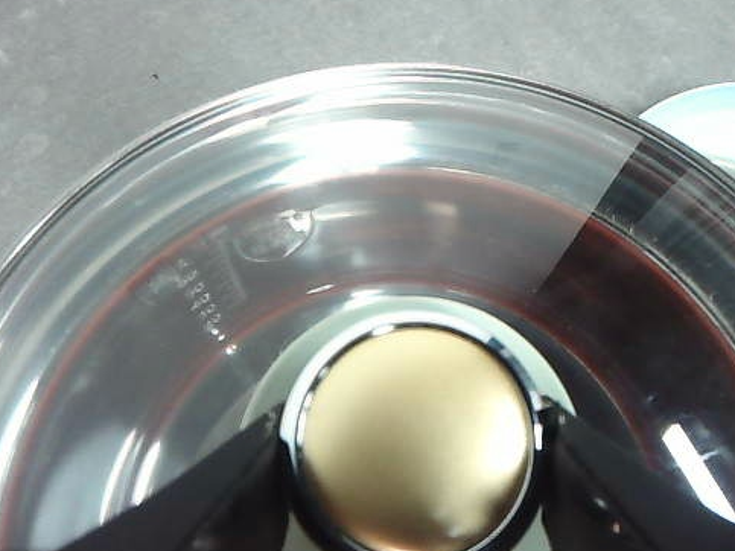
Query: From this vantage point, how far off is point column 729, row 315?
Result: approx. 18.7 cm
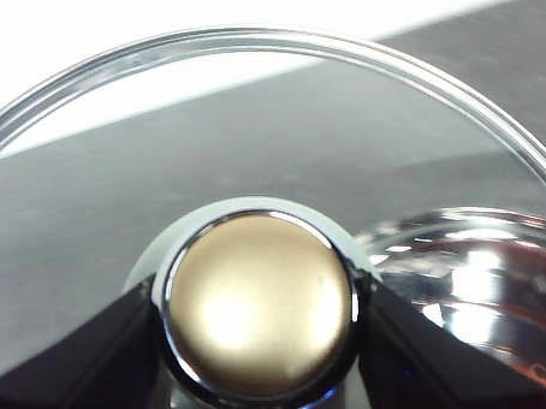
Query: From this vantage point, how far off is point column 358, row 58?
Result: approx. 18.5 cm
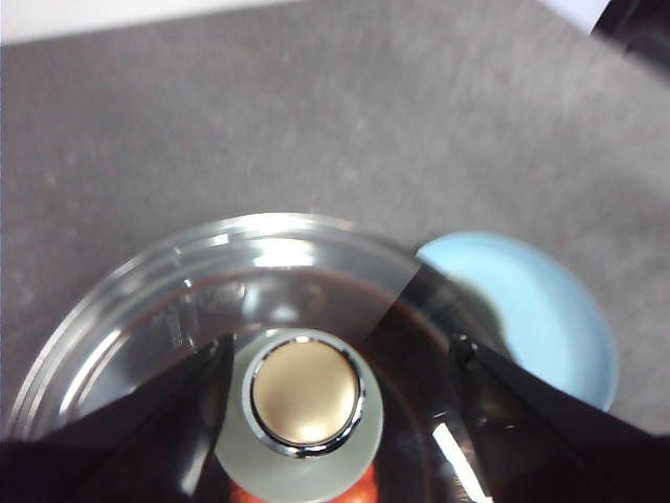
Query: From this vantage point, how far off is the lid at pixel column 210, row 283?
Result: approx. 27.5 cm
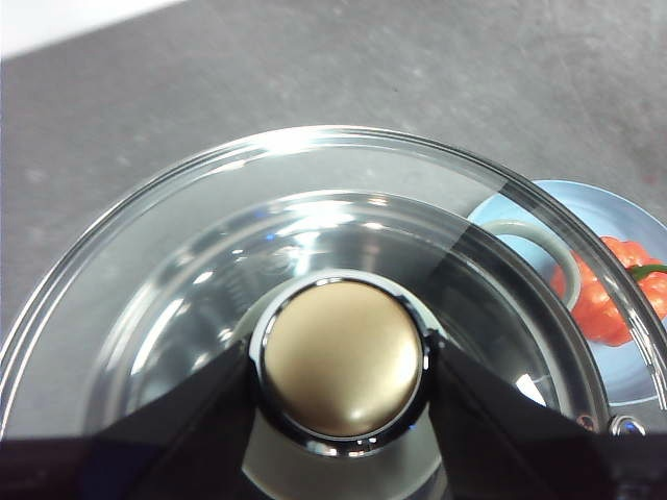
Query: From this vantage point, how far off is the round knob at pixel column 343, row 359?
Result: approx. 10.7 cm
